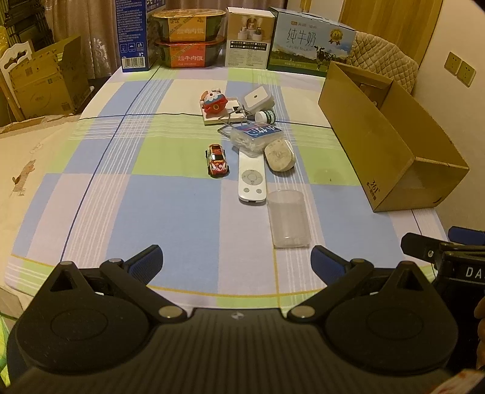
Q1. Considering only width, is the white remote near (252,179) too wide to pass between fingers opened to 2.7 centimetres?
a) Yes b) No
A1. a

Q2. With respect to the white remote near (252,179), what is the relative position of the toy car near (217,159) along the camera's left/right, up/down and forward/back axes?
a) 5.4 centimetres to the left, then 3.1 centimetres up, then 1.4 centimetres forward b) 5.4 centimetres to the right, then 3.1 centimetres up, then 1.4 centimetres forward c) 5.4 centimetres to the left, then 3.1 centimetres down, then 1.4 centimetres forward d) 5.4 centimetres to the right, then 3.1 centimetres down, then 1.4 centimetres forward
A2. a

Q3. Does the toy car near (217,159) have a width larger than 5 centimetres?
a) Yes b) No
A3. b

